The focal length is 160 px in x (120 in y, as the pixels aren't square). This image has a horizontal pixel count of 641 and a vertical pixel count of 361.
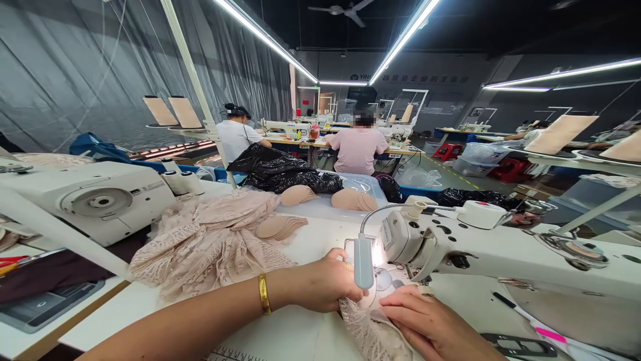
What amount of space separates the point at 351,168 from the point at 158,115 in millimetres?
1100

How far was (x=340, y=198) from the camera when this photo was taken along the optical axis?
52.4cm

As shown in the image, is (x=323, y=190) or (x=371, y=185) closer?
(x=323, y=190)

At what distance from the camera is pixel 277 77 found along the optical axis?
3.989 m

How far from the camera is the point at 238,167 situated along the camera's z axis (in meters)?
0.518

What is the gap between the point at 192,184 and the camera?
54.8 cm

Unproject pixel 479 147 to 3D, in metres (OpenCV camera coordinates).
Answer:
(2.482, -0.668, 2.402)

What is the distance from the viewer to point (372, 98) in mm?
4807

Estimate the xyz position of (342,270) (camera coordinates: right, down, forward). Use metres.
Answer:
(0.036, 0.197, 0.255)

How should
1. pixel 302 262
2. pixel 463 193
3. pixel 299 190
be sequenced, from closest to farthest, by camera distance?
1. pixel 302 262
2. pixel 299 190
3. pixel 463 193

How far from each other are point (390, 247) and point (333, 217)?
0.935 feet

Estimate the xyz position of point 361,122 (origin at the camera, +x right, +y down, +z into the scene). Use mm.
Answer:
(358, -664, 1346)

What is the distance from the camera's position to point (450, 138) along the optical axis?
4304 millimetres

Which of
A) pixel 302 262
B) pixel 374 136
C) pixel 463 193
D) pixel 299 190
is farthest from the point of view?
pixel 374 136

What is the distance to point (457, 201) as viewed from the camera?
60.2 cm

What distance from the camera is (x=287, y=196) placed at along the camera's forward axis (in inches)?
20.28

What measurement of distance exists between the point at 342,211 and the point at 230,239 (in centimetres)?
33.2

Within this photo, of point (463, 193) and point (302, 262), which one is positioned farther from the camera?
point (463, 193)

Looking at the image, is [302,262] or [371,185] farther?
[371,185]

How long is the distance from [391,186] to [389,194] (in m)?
0.047

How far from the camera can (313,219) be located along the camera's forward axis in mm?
477

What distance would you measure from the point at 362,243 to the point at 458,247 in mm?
120

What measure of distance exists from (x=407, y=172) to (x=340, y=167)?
873 mm
